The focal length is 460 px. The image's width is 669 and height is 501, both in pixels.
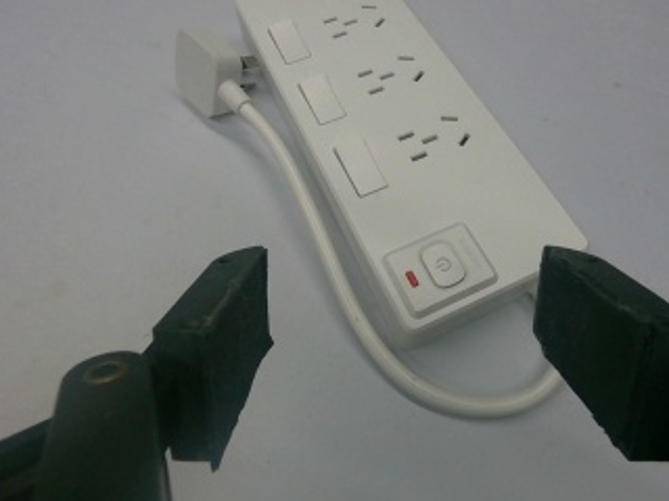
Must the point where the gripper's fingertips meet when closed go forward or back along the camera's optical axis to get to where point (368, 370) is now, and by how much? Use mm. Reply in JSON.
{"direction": "forward", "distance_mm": 76}

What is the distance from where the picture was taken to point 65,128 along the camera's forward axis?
0.256m

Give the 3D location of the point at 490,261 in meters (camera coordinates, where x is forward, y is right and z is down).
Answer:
(0.178, 0.062, 0.005)

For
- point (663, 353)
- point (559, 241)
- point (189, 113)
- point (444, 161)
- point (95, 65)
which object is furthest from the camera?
point (95, 65)

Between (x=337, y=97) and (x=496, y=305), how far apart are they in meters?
0.123

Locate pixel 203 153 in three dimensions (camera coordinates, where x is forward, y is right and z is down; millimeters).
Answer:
(242, -68, -51)

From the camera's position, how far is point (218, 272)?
90 mm

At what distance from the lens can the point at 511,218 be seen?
186 mm

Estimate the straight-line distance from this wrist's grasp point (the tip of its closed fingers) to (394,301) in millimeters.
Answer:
66

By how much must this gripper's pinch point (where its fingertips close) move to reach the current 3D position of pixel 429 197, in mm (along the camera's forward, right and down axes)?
(81, 26, -29)

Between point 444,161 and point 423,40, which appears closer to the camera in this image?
point 444,161

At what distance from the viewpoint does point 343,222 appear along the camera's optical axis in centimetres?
19.7

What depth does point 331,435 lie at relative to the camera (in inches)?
7.01

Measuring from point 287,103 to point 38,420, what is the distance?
17.3 cm

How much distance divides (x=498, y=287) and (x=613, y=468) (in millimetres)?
81

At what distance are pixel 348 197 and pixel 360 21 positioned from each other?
0.110 meters

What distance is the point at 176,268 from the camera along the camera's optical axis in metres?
0.214

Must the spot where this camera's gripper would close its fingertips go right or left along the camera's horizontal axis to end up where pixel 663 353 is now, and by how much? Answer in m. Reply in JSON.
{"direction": "right", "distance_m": 0.031}

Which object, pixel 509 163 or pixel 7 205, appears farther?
pixel 7 205

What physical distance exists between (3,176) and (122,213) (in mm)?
72

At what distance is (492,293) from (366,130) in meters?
0.093

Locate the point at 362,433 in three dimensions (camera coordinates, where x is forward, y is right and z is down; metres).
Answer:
(0.178, 0.011, 0.072)

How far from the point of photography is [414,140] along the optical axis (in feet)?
0.676

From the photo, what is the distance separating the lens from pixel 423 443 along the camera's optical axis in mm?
174

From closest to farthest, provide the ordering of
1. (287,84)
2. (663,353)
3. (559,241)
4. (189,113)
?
(663,353), (559,241), (287,84), (189,113)

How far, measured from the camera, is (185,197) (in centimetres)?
23.1

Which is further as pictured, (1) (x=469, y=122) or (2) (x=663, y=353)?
(1) (x=469, y=122)
